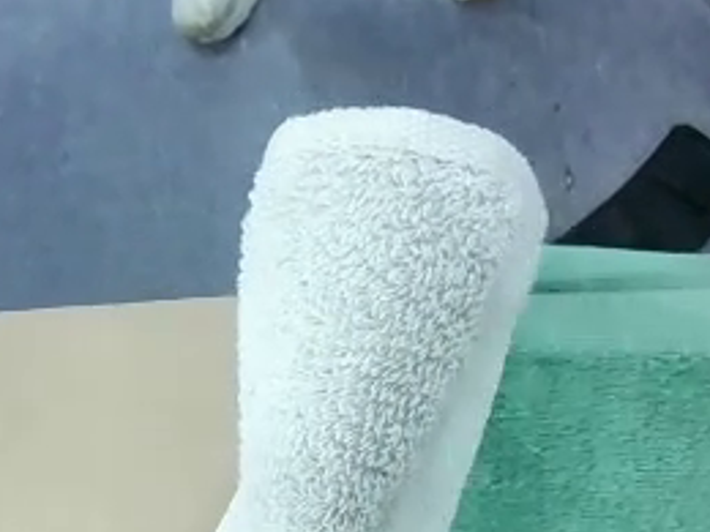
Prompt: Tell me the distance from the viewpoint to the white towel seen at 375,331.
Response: 14.0 cm

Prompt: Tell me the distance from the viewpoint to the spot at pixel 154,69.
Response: 140.0 cm

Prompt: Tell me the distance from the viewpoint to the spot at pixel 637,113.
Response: 119.8 cm

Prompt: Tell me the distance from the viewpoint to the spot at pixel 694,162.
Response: 112.7 cm

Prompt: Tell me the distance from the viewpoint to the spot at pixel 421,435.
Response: 14.2 cm

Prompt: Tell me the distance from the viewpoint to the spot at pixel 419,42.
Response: 129.2 cm

